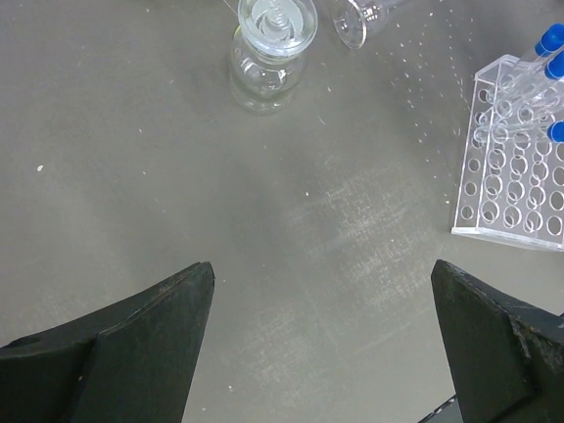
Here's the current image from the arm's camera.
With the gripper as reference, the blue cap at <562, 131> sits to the right.
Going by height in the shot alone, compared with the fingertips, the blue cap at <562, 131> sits higher.
